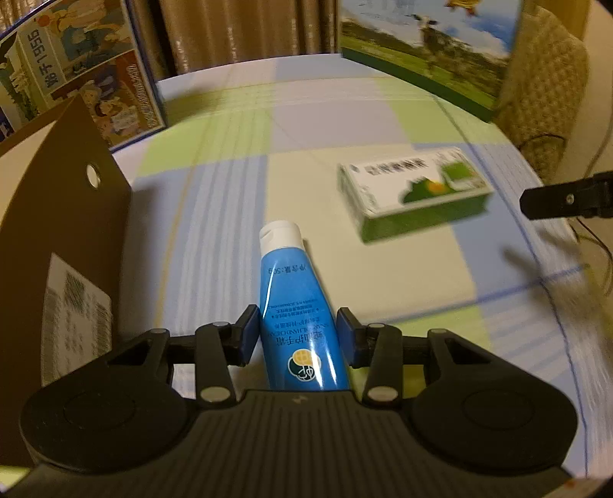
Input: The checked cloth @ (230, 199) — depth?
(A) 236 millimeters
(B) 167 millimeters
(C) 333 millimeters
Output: (A) 236 millimeters
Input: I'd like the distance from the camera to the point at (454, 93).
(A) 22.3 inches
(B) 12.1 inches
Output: (B) 12.1 inches
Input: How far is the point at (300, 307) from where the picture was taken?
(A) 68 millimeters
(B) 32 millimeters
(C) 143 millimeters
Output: (C) 143 millimeters
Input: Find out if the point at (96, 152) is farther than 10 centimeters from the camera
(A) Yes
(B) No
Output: (A) Yes
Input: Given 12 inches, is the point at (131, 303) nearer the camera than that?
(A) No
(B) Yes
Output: (B) Yes
